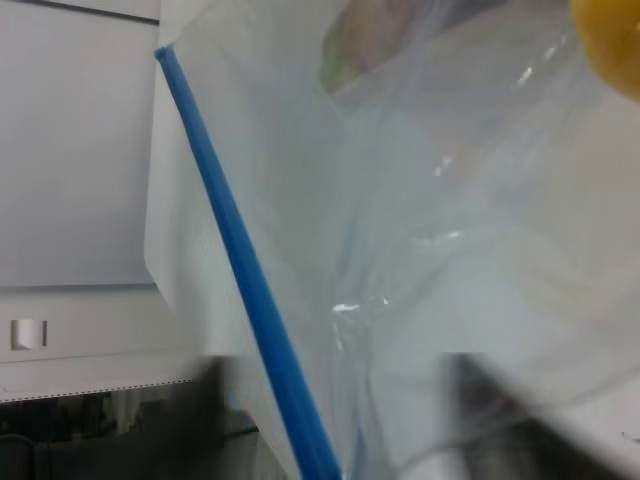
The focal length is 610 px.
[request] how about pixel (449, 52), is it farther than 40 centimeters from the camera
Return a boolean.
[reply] false
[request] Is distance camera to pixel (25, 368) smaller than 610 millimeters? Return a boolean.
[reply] false
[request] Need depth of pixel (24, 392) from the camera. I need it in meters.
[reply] 1.411 meters
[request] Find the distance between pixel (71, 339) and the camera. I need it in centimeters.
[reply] 142.3 centimeters
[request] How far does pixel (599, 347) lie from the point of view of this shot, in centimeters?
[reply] 22.6 centimeters
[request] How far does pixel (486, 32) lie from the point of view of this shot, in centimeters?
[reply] 27.5 centimeters
